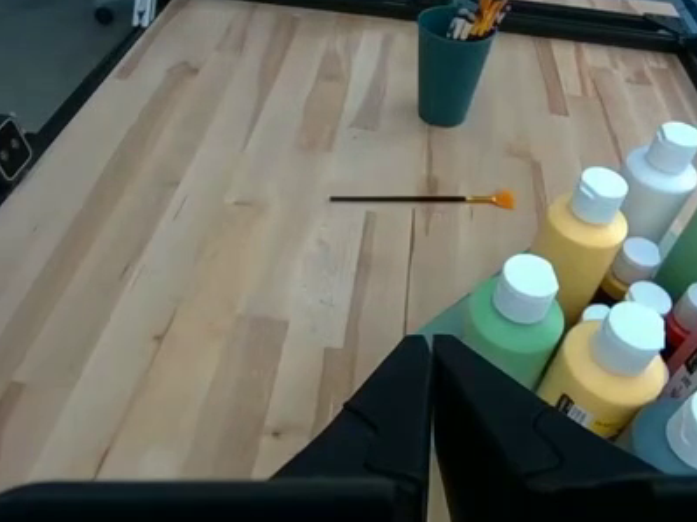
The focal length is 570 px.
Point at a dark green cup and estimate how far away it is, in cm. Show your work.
Location: (450, 58)
Edge pixels: (419, 65), (482, 65)
Size in the image = 482 − 419 = 63 px
Real size ≈ 6.4 cm
Distance from the camera = focal length × real size / size in the image = 570 × 6.4 / 63 = 57.9 cm
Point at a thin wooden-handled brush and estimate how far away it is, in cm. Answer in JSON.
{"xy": [501, 198], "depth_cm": 55.8}
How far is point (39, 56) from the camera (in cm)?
217.5
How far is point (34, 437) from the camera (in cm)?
35.9
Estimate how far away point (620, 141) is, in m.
0.646
